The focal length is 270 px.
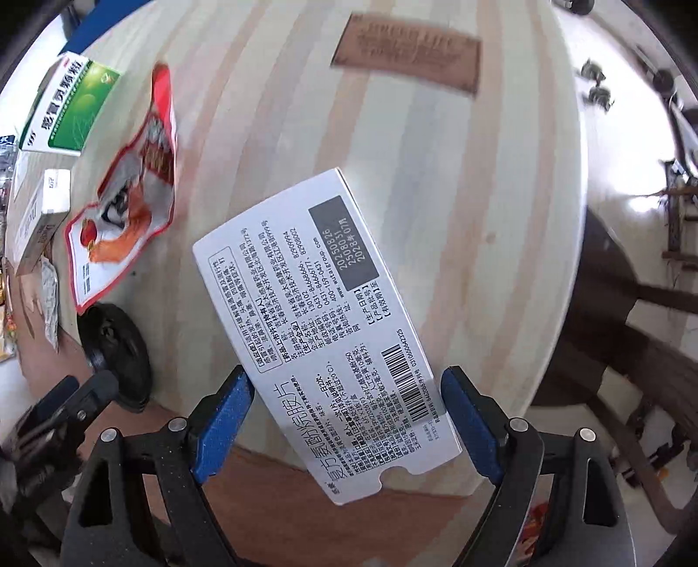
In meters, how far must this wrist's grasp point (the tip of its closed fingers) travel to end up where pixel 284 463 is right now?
0.080

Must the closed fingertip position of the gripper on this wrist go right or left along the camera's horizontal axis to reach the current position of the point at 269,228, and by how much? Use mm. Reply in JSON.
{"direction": "left", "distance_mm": 31}

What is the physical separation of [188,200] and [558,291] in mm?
191

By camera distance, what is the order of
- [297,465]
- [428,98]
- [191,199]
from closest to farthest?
[428,98]
[191,199]
[297,465]

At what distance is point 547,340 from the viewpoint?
0.105 m

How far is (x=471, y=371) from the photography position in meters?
0.114

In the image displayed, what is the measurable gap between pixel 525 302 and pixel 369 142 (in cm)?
9.9

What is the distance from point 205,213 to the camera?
4.52 inches

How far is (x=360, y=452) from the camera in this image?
0.359 ft

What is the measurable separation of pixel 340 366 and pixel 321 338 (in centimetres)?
1.4

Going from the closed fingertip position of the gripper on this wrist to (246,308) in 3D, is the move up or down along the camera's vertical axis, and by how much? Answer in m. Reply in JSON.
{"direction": "up", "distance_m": 0.031}

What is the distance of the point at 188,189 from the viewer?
114mm

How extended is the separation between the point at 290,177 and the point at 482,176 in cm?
8.4

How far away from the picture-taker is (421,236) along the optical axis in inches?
4.17

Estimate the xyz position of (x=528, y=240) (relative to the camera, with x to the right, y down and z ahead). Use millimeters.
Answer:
(82, -24, 98)

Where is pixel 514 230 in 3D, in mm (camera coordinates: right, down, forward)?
(74, -28, 99)

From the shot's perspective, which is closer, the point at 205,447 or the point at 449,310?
the point at 205,447

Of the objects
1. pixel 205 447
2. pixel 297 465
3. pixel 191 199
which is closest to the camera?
pixel 205 447

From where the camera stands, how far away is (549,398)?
0.432 m

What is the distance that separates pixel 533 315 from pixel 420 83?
0.397 feet

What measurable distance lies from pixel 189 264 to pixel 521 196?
163mm

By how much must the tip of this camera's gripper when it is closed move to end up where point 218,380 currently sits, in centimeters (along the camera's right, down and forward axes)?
(-7.2, 1.1, 0.1)

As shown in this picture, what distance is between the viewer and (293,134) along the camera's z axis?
104mm

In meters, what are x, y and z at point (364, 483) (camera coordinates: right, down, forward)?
(0.009, 0.097, 0.112)

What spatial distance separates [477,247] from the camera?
4.04 inches

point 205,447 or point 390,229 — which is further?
point 390,229

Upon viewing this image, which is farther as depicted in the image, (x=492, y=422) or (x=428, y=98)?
(x=428, y=98)
